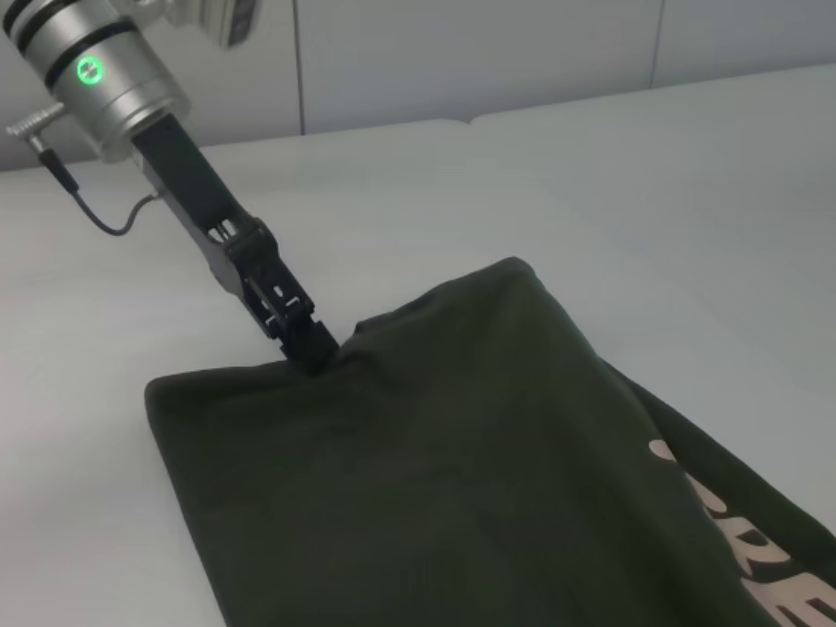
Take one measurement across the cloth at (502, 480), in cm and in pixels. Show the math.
True size ≈ 29.1 cm
Opposite edges: (172, 480), (760, 480)
Size in the image = 760 - 172 = 588 px
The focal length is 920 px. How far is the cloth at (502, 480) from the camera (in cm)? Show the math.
Distance from the camera = focal length * true size / size in the image = 920 * 29.1 / 588 = 45.5 cm
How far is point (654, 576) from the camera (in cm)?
40.8
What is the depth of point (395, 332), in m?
0.562
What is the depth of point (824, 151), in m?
0.834
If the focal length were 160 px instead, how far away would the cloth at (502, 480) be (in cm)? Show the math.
Distance from the camera = focal length * true size / size in the image = 160 * 29.1 / 588 = 7.9 cm
